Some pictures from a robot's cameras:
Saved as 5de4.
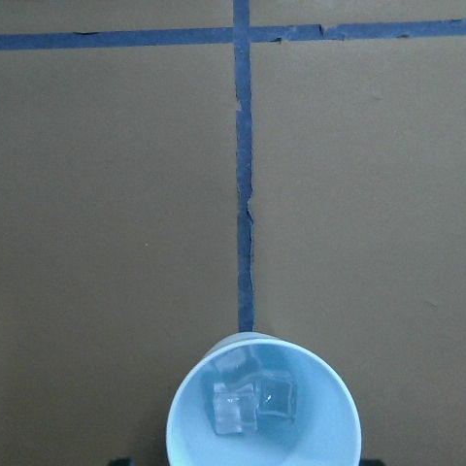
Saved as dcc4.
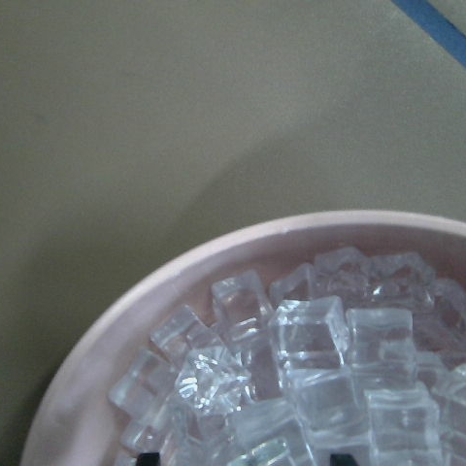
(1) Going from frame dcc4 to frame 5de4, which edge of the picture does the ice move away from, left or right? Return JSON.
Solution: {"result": "right"}
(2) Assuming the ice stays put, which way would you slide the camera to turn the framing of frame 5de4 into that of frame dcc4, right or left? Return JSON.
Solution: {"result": "left"}
